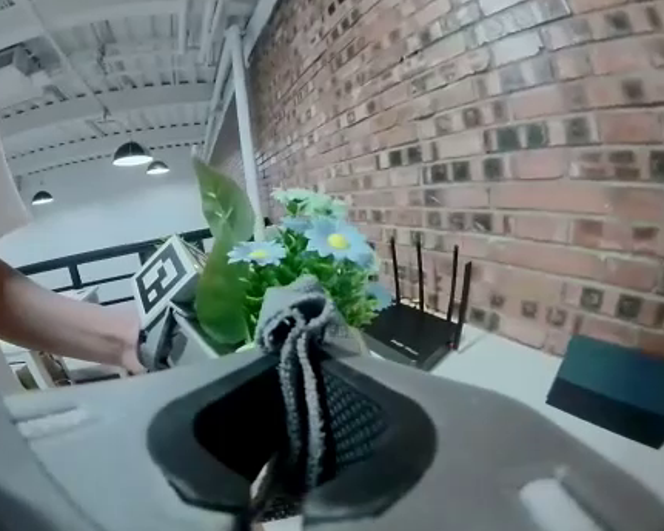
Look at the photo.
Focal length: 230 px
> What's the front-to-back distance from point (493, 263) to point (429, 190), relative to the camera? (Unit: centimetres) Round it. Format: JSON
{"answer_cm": 9}
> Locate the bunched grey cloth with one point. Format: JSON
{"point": [302, 365]}
